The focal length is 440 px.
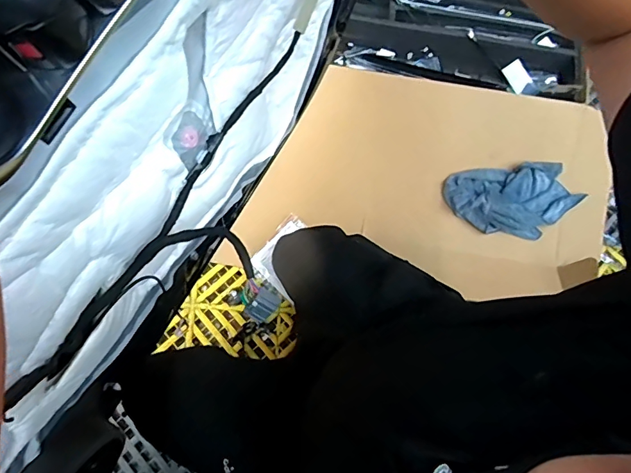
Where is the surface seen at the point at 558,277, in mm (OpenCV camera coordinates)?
(582, 98, 1095)

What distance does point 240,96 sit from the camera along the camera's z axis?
1.502 ft

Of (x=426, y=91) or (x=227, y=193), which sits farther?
(x=426, y=91)

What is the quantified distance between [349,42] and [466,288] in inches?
28.09

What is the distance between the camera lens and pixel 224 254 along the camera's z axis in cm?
104.1

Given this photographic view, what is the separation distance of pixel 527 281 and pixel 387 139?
48.5 centimetres

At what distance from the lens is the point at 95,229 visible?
32.5cm

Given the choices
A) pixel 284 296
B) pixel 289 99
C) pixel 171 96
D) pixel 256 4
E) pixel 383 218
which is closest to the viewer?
pixel 171 96

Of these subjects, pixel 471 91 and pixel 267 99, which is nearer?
pixel 267 99

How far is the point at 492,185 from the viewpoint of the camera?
109.4 centimetres

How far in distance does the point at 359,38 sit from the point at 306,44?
68.2cm

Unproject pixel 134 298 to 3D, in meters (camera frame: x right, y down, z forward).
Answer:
(-0.187, 0.064, 0.449)

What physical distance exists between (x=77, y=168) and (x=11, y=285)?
83 mm

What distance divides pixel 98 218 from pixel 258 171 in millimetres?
340

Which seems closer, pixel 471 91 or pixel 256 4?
pixel 256 4

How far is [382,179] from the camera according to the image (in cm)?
111.8

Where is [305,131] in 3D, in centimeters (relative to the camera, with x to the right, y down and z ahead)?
(-2.5, -25.6, 107.1)

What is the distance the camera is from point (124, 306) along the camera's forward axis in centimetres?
42.5

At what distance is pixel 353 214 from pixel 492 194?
1.076 ft

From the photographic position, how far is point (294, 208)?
108.6 centimetres

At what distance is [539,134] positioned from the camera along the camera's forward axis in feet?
3.597

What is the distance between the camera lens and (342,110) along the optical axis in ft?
3.548

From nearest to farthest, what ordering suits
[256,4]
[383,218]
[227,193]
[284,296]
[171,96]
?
1. [171,96]
2. [256,4]
3. [227,193]
4. [284,296]
5. [383,218]
